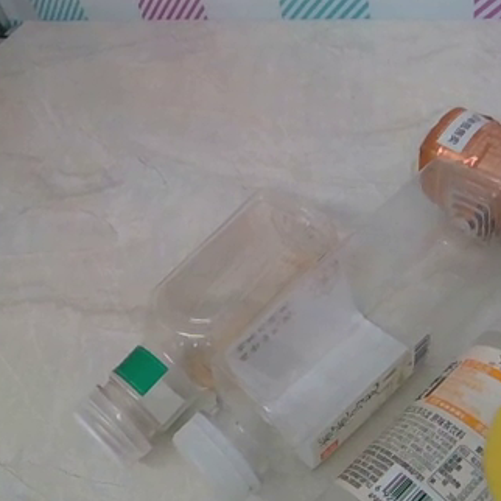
Input: How far does the orange-label bottle seen at (441, 448) sit from the gripper fingertips? Round it.
Output: Distance is 17 cm.
Input: How far does the green-capped bottle seen at (215, 274) sit from the gripper fingertips? Round it.
Output: Distance is 28 cm.
